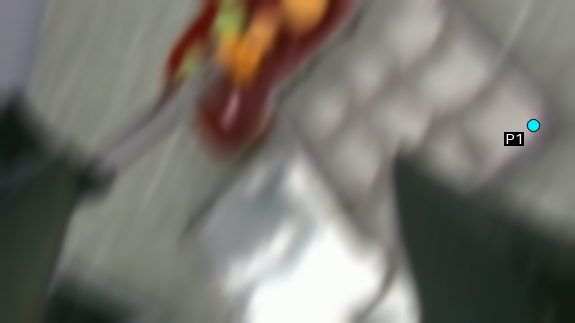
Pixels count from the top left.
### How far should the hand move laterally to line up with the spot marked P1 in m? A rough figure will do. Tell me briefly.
Should be 0.23 metres to the right.

